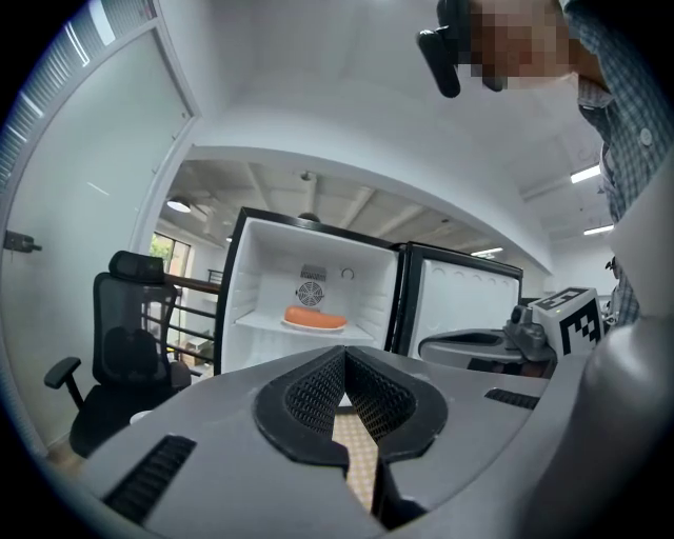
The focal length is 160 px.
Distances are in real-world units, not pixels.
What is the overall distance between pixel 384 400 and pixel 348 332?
0.39m

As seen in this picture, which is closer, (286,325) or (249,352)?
(286,325)

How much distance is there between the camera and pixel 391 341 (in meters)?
0.37

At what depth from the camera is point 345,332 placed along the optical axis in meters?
0.43

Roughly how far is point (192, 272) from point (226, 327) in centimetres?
510.0

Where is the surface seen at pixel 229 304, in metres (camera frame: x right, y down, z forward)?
(-0.237, 0.077, 0.294)

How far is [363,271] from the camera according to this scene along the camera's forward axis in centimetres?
55.3

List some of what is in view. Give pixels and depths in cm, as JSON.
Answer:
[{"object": "sausage", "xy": [313, 315], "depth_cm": 39.9}]

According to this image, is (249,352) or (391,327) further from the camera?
(249,352)

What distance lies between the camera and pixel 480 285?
1.132ft

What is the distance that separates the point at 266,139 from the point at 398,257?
154.3 cm

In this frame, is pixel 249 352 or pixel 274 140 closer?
pixel 249 352

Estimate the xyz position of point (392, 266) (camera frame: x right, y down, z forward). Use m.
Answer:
(0.134, -0.004, 0.403)

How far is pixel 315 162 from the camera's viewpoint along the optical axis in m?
1.25

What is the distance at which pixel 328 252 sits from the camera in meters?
0.48

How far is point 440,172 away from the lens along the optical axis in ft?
4.70

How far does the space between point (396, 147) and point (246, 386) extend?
6.104ft

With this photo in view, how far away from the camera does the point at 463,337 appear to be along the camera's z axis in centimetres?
14.2
